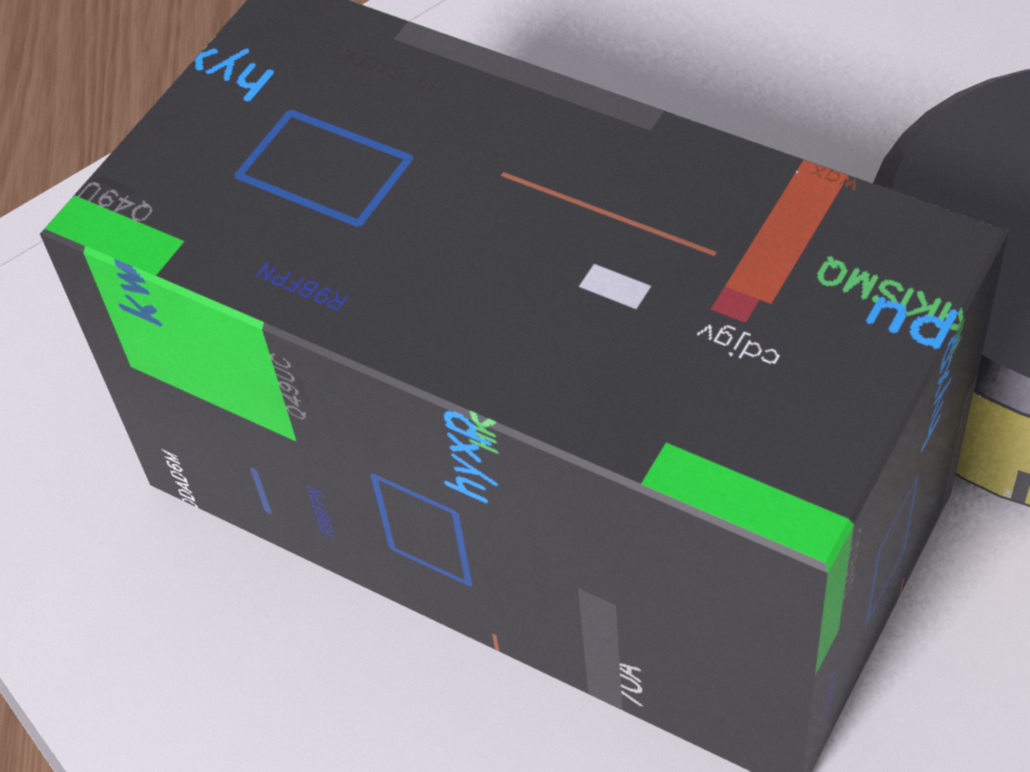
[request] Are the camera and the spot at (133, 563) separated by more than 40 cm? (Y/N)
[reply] N
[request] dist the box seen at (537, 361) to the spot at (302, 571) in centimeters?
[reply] ~9.0 cm
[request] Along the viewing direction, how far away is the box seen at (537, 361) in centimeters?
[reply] ~26.7 cm
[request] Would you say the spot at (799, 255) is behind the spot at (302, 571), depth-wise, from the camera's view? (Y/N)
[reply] N
